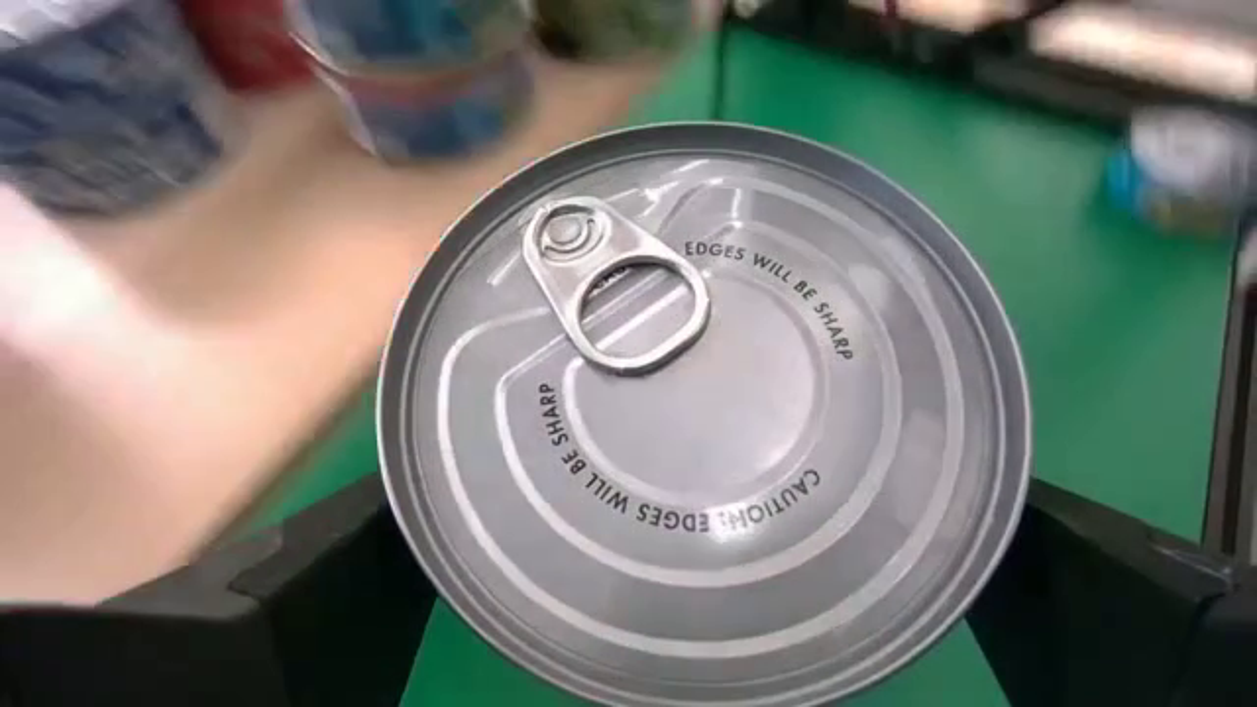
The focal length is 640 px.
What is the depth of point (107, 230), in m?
0.23
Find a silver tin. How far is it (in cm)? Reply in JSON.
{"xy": [706, 415], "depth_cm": 7.9}
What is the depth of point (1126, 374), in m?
0.34
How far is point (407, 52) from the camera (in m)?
0.21
